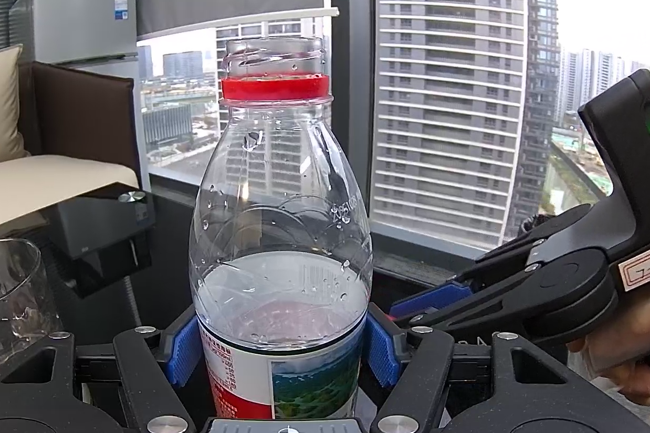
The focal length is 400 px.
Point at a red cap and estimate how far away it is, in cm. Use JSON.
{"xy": [290, 86], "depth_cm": 10.0}
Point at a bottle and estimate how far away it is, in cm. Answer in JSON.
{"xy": [281, 250], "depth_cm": 10.5}
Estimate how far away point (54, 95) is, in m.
1.058
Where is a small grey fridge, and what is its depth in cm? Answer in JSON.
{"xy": [76, 22], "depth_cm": 127.0}
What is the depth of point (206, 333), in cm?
12.0
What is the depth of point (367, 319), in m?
0.127
